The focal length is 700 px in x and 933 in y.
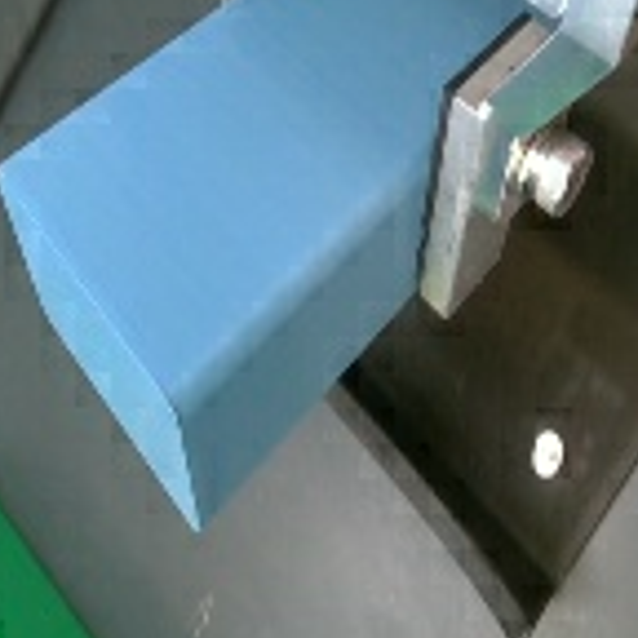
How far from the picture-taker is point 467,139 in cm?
11.4

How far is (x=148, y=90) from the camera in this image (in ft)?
0.427

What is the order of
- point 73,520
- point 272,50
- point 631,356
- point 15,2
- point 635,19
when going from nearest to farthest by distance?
point 635,19 → point 272,50 → point 631,356 → point 73,520 → point 15,2

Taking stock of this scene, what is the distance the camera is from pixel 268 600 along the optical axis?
28.6 centimetres

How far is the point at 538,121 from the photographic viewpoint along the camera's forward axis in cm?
11.9

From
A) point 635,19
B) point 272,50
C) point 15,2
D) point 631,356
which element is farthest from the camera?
point 15,2

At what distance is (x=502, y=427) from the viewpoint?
249 mm

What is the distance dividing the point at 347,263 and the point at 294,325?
0.013 meters

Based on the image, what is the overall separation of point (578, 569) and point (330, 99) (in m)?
0.171

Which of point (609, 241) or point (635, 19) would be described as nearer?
point (635, 19)

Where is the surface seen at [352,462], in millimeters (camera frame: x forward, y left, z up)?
(278, -13, -43)

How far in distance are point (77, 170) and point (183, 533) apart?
20.7cm

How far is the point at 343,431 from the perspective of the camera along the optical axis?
11.06 inches

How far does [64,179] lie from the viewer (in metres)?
0.119

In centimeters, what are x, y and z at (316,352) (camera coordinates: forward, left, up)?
(12.5, 0.0, -0.4)

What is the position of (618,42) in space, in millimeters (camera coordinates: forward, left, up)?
(102, -44, 31)

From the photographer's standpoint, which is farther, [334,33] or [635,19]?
[334,33]

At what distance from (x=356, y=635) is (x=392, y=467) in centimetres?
8.2

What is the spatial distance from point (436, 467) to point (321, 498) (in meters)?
0.060

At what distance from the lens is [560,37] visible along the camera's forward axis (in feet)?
0.369

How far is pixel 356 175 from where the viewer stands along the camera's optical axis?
0.121 metres

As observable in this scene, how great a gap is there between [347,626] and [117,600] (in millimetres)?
112

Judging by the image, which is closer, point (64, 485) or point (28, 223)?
point (28, 223)
